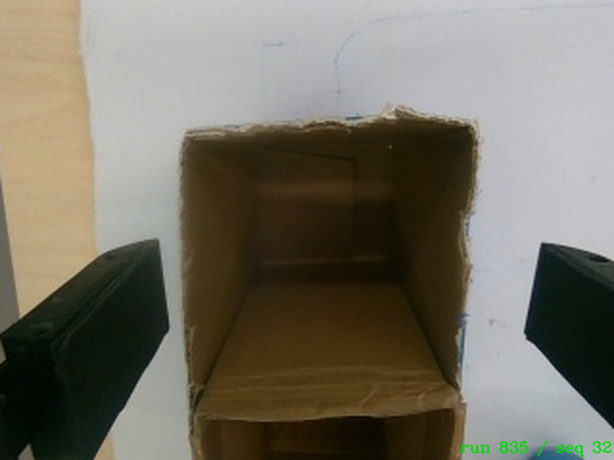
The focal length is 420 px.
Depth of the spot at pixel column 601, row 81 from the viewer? Looks like 277 millimeters.
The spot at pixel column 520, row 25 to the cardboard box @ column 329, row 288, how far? Estimated: 218 millimeters.
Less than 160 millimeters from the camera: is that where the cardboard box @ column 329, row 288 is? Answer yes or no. no
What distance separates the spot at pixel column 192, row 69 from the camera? About 300 millimeters.
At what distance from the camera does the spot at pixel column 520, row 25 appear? Estimated at 279 millimeters.
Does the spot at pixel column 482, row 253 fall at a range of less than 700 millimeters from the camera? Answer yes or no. yes
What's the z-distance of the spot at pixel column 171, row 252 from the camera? I'd estimate 317 millimeters.
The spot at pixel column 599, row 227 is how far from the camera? 284 millimeters.
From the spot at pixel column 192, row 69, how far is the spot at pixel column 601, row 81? Looks like 281 millimeters.
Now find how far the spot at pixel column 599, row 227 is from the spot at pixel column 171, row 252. Best guess: 305 millimeters.
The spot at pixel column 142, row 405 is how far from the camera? That's 337 millimeters.
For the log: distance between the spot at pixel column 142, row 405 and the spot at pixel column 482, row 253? Close to 290 millimeters.
